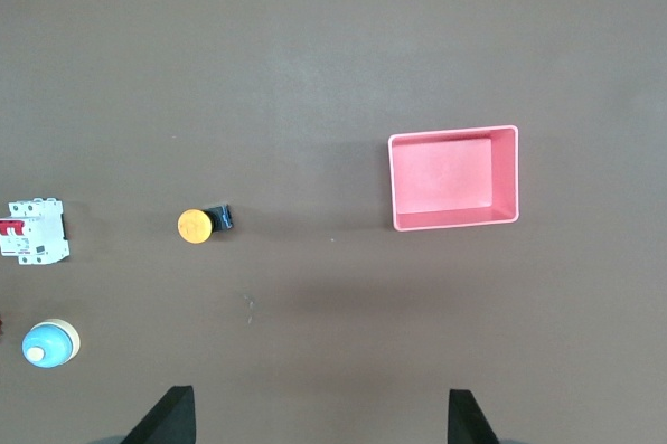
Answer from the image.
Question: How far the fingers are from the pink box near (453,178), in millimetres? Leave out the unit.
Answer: 439

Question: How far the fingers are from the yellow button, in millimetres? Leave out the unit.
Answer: 374

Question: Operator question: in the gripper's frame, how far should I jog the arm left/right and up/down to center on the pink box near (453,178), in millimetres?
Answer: 142 to the right; 97 up

